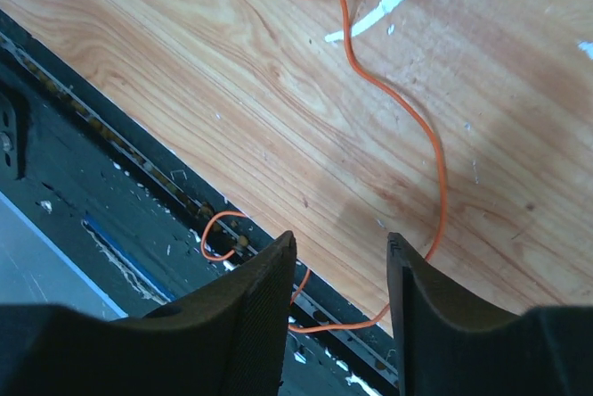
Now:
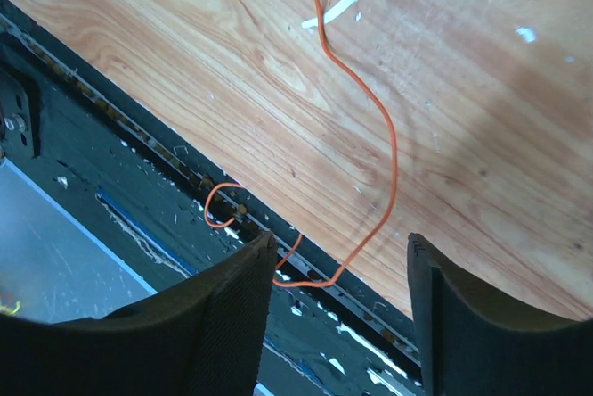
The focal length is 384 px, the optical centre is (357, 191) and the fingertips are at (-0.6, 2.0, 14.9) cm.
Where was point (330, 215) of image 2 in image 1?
[345, 250]
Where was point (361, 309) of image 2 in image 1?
[373, 356]
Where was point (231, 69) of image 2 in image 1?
[242, 86]
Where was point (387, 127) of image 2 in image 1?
[418, 154]
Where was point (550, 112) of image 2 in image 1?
out of view
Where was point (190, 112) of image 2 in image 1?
[193, 133]
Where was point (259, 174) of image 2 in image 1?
[266, 203]
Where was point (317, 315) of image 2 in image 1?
[324, 363]
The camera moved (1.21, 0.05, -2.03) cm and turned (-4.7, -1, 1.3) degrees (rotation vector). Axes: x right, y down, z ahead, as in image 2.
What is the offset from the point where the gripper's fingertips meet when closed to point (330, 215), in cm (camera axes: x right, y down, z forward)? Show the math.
In image 1: (345, 250)
Lens distortion: small
With the camera's turn undone = (345, 250) rotated by (4.7, 1, -1.3) degrees = (353, 218)
Parallax in x = 353 - 330 = 23 px
Pixels from centre = 353 - 357 = -4 px
Depth = (focal length * move right - pixels from centre * move ahead) / parallax = (384 * 1.21 - (-4) * (-2.03)) / 23 = (464.64 - 8.12) / 23 = 456.52 / 23 = 19.8 cm
Right of the camera = (x - centre x) * depth / focal length = (330 - 357) * 19.8 / 384 = -1.4 cm
Down from the camera = (y - centre y) * depth / focal length = (215 - 191) * 19.8 / 384 = 1.2 cm
From the fingertips = (right, down, depth) - fingertips = (-1.4, 1.2, 19.8) - (-0.6, 2.0, 14.9) = (-0.8, -0.8, 4.9) cm
If I closed now, would that point be between the fingertips? no
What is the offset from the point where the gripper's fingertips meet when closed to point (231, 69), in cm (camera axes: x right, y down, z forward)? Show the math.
In image 1: (242, 86)
Lens distortion: small
With the camera's turn undone = (242, 86) rotated by (4.7, 1, -1.3) degrees = (244, 55)
Parallax in y = 55 - 69 = -14 px
Pixels from centre = 55 - 191 = -136 px
Depth = (focal length * move down - pixels from centre * move ahead) / parallax = (384 * 0.05 - (-136) * (-2.03)) / (-14) = (19.2 - 276.08) / (-14) = -256.88 / (-14) = 18.3 cm
Right of the camera = (x - centre x) * depth / focal length = (231 - 357) * 18.3 / 384 = -6.0 cm
Down from the camera = (y - centre y) * depth / focal length = (69 - 191) * 18.3 / 384 = -5.8 cm
From the fingertips = (right, down, depth) - fingertips = (-6.0, -5.8, 18.3) - (-0.6, 2.0, 14.9) = (-5.4, -7.8, 3.4) cm
If I closed now, would that point be between the fingertips? no
